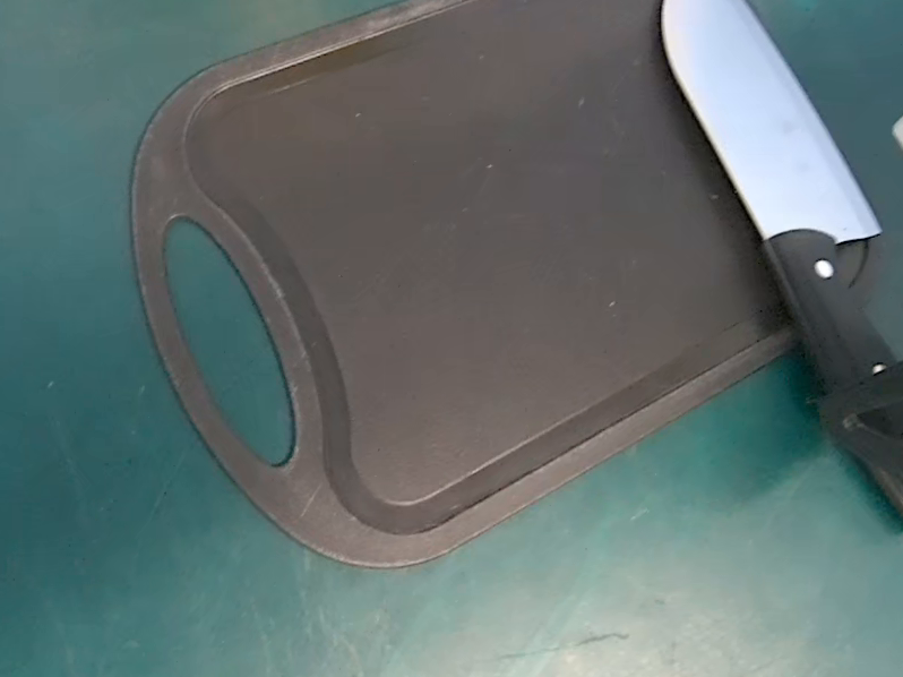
**Question:** Quick check: width of the black cutting board?
a: 86.4 cm
b: 46.4 cm
c: 24.9 cm
d: 161.1 cm
**Answer:** c

**Question:** Please tell me the depth of the black cutting board as seen from the camera.
a: 16.2 cm
b: 31.7 cm
**Answer:** b

**Question:** Find the distance between the knife and the camera.
a: 10.1 cm
b: 34.0 cm
c: 15.1 cm
d: 22.7 cm
**Answer:** b

